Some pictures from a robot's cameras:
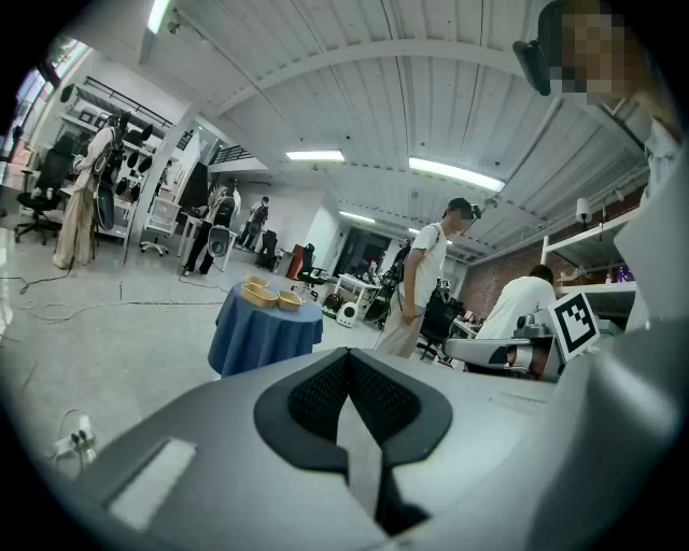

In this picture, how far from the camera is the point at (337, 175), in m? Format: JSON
{"result_m": 3.48}
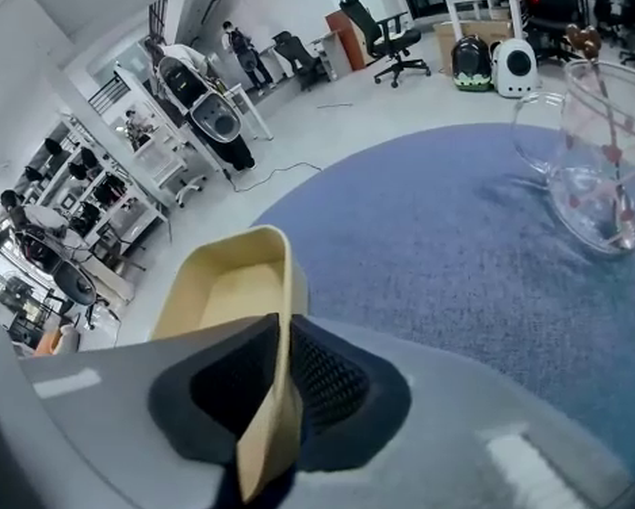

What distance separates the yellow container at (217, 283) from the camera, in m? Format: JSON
{"result_m": 0.16}
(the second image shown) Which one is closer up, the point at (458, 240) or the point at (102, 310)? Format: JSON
{"result": "point at (458, 240)"}
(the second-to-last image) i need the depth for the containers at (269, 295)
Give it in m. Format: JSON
{"result_m": 0.74}
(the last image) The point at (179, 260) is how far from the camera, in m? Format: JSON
{"result_m": 1.55}
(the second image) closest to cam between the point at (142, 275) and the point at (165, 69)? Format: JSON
{"result": "point at (165, 69)"}
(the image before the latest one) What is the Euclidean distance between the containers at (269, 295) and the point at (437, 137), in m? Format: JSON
{"result_m": 2.47}
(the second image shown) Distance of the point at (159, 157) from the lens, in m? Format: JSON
{"result_m": 1.72}
